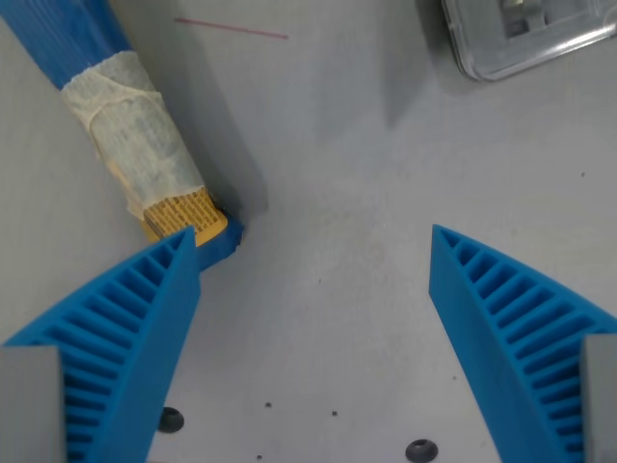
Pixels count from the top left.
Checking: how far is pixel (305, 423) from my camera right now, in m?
The camera depth at pixel (305, 423) is 0.318 m.

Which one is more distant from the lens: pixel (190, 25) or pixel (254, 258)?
Ranking pixel (190, 25) and pixel (254, 258) by depth, the farther comes out as pixel (254, 258).

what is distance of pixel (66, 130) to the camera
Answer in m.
The depth of pixel (66, 130) is 0.251 m.

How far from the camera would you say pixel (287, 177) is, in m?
Judging by eye, pixel (287, 177) is 0.260 m from the camera.

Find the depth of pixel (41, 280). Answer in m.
Pixel (41, 280) is at a depth of 0.281 m.

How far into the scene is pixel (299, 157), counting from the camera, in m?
The estimated depth of pixel (299, 157) from the camera is 0.256 m.

